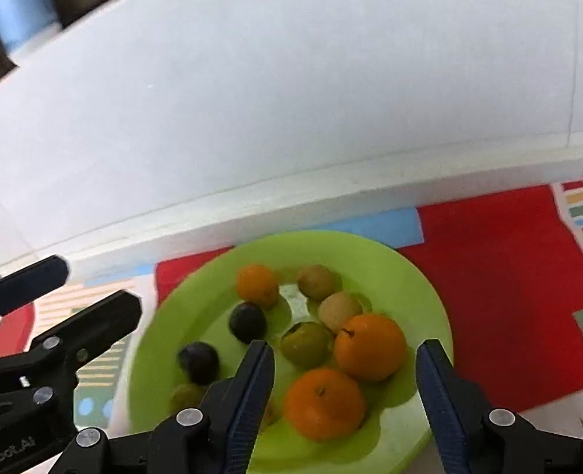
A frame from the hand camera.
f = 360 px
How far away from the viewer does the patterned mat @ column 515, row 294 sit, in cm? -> About 20.9 centimetres.
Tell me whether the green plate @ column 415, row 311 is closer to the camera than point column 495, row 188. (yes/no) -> yes
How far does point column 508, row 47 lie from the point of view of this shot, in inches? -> About 8.1 inches from the camera.
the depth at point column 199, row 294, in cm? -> Approximately 28.1 centimetres.
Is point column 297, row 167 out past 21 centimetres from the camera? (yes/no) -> yes
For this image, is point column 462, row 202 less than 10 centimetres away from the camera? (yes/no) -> no
